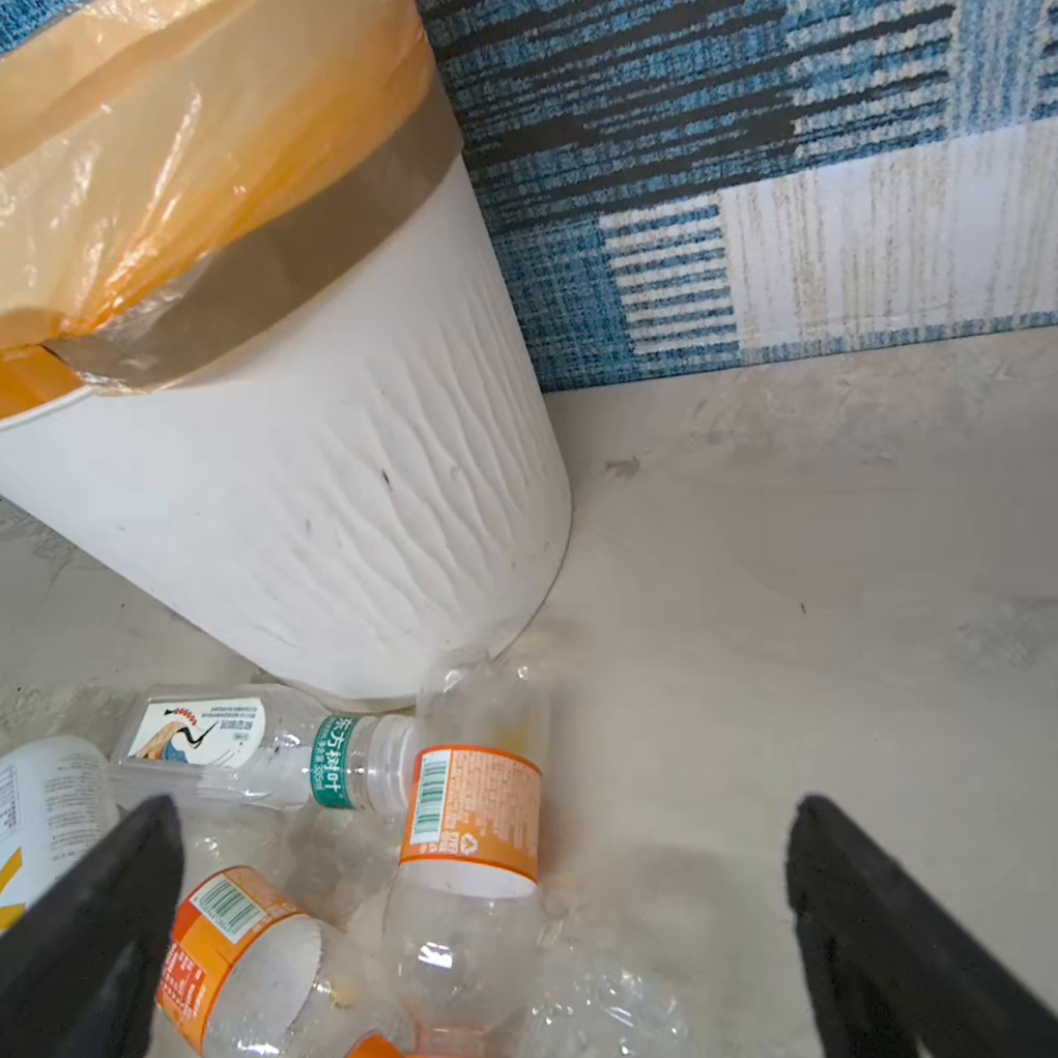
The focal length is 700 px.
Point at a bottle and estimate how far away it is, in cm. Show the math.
Pixel: (460, 928)
Endpoints: (400, 856), (537, 876)
Size in the image = √((537 - 400)² + (876 - 856)²) = 138 px
True size ≈ 5.4 cm
Distance = focal length × true size / size in the image = 700 × 5.4 / 138 = 27.4 cm
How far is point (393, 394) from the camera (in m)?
0.261
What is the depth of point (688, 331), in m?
0.461
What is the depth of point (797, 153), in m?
0.369
